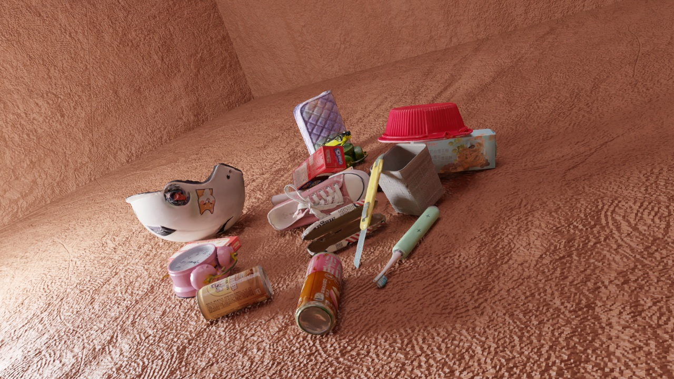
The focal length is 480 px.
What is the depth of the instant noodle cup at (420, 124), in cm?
98.6
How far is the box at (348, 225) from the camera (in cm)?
91.5
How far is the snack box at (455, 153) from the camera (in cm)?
102.2
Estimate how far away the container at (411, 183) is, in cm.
92.8
